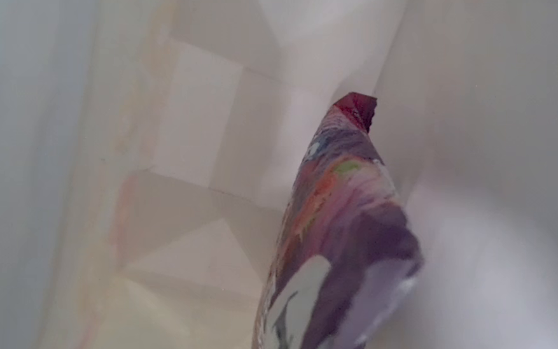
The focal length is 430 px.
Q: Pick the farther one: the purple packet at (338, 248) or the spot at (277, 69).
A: The farther one is the spot at (277, 69).
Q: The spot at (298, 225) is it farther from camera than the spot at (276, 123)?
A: nope
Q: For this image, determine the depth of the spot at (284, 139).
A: Roughly 0.282 meters.
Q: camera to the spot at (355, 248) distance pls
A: Its depth is about 0.087 meters.
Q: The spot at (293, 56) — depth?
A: Close to 0.276 meters.
